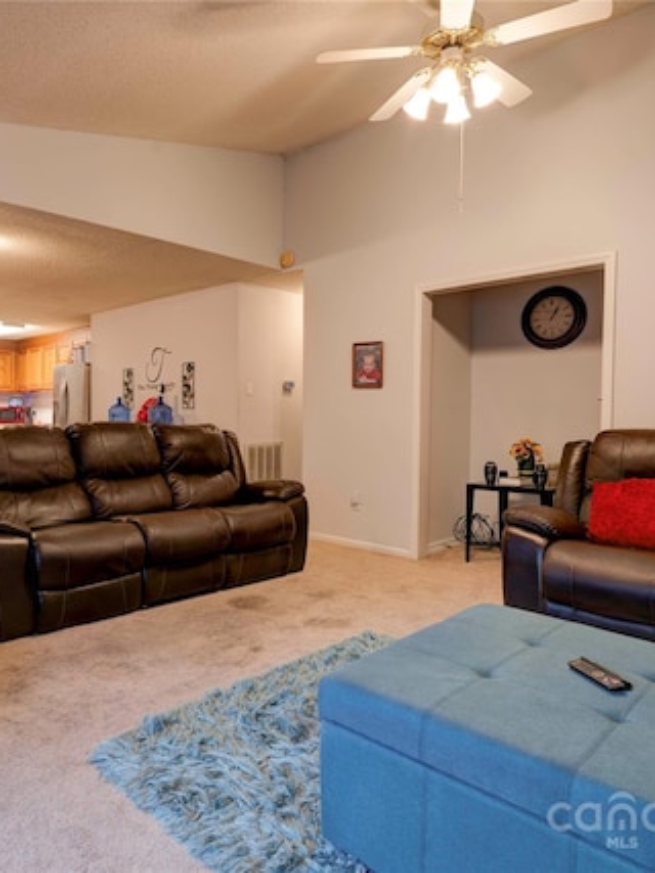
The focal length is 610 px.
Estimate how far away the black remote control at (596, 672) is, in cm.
143.8
